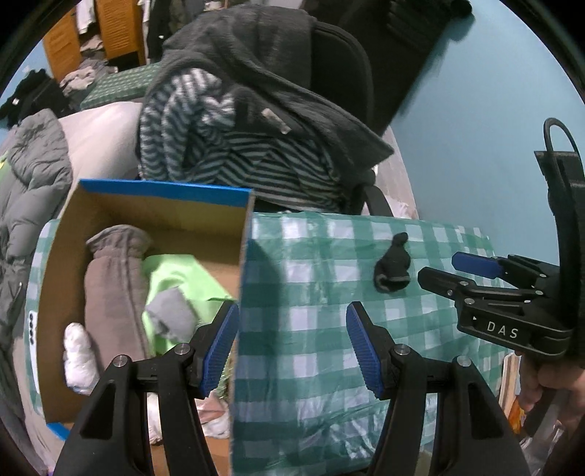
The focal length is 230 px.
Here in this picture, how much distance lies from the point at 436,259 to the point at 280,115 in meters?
0.374

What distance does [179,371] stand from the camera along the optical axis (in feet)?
0.203

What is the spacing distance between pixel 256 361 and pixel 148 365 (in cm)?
19.5

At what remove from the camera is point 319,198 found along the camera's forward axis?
544 mm

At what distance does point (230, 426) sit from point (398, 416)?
0.428 ft

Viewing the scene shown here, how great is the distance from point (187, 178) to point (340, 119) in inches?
12.53

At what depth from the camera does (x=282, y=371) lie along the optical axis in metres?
0.239

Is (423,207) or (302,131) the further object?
(423,207)

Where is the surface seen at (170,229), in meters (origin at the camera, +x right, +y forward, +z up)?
(-0.165, 0.274, 0.023)

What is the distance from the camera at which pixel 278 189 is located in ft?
1.636

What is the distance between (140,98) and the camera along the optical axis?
926 mm

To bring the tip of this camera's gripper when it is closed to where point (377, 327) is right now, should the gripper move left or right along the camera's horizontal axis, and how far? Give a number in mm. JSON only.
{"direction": "right", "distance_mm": 39}

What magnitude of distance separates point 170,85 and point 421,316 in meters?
0.540

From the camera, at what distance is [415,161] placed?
2.408ft

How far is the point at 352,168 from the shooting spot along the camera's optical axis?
426mm

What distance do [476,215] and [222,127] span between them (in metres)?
0.642

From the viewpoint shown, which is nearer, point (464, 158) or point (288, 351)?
point (288, 351)

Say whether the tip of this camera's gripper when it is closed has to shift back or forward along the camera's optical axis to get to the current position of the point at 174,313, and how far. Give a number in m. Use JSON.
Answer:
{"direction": "forward", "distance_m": 0.072}

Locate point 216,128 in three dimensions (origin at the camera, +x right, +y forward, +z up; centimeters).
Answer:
(-13.6, 35.3, 21.6)

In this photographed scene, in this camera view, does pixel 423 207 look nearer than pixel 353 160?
No

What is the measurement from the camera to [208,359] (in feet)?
0.234

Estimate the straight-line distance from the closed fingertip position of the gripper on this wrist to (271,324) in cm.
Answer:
14.2

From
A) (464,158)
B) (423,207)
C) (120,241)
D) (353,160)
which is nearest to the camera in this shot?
(120,241)

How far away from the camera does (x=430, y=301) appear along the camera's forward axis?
302mm

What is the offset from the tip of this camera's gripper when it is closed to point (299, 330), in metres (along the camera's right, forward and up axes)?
(0.010, 0.129, -0.067)

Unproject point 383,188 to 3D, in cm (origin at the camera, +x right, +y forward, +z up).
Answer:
(44.2, 98.7, 28.2)

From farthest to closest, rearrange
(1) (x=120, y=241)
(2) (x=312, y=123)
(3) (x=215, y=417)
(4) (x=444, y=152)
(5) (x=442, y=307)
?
(4) (x=444, y=152) → (2) (x=312, y=123) → (5) (x=442, y=307) → (1) (x=120, y=241) → (3) (x=215, y=417)
